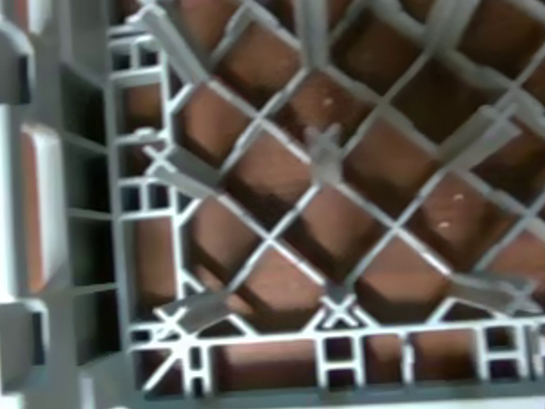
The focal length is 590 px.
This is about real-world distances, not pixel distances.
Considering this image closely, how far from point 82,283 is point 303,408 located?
105 millimetres

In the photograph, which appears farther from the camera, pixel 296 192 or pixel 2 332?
pixel 296 192

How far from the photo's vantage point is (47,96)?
0.220 meters

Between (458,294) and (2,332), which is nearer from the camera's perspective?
(2,332)

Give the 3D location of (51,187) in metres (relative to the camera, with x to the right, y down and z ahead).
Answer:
(-0.086, -0.007, 0.223)

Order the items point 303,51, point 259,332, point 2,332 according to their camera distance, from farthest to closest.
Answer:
1. point 259,332
2. point 303,51
3. point 2,332

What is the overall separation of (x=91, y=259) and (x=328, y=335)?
0.353ft

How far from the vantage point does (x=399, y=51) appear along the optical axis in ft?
0.904

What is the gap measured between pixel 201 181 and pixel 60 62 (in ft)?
0.244

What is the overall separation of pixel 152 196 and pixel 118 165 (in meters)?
0.022

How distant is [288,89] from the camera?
0.268 m

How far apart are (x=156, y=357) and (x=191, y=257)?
49 millimetres

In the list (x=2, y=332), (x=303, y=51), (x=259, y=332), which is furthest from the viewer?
(x=259, y=332)

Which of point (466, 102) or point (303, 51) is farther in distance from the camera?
point (466, 102)

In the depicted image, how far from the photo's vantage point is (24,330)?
19.6cm

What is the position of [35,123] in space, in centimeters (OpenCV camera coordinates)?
(-8.7, -2.9, 21.0)

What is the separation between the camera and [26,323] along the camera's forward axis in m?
0.197

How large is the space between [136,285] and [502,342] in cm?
16.6

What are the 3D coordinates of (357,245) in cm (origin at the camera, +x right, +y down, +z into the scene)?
(3.9, 1.9, 27.3)

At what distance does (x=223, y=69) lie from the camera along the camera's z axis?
0.933ft

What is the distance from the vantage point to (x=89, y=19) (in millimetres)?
261

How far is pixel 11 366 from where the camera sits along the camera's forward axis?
18.8 cm

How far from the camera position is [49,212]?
0.222 meters
